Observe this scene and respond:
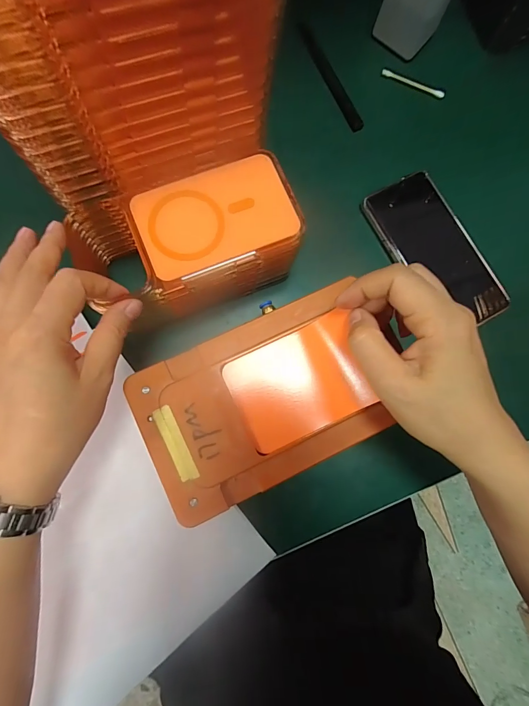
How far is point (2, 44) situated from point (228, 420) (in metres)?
0.23

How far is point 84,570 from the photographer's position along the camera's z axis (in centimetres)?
27.8

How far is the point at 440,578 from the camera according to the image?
1.05 m

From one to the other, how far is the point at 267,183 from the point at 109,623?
0.37 m

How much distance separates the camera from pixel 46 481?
188 millimetres

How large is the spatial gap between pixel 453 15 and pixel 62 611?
0.68m

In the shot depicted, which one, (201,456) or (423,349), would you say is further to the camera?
(201,456)

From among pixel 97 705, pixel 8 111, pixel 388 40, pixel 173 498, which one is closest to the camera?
pixel 8 111

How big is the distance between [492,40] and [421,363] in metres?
0.42

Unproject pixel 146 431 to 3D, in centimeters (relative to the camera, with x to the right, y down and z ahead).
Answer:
(-8.4, 5.6, 24.5)

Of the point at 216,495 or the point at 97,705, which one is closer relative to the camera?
the point at 216,495

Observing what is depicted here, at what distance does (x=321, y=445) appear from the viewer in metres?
0.25

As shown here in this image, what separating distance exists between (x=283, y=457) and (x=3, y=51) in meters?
0.27

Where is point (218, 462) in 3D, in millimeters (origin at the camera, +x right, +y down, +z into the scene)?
(-32, 75, 235)

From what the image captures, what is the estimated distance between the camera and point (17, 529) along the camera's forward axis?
0.18m

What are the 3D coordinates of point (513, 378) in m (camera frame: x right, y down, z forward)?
(0.307, 0.032, 0.424)

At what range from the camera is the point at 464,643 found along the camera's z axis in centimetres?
101.2

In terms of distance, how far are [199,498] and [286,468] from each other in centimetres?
6.4

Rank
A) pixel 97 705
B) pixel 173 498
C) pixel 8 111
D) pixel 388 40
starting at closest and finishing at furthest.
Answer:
pixel 8 111
pixel 173 498
pixel 97 705
pixel 388 40

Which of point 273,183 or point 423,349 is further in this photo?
point 273,183

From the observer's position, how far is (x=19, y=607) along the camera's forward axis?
0.656 ft

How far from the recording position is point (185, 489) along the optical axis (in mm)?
239

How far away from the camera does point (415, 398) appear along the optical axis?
19.3 centimetres
